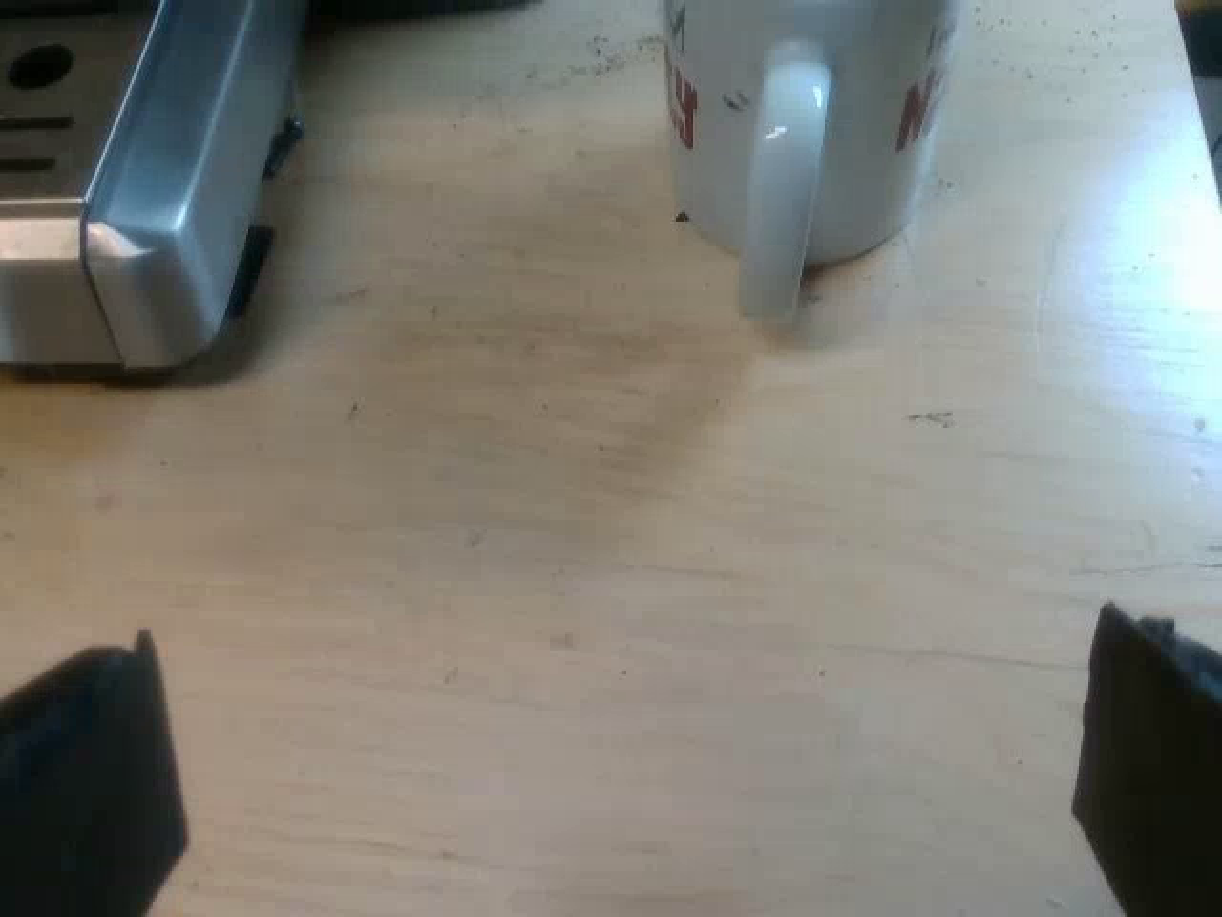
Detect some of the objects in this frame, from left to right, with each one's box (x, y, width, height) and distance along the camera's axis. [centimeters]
silver metal coffee machine: [0, 0, 309, 371], 32.4 cm
white mug: [663, 0, 297, 319], 27.6 cm

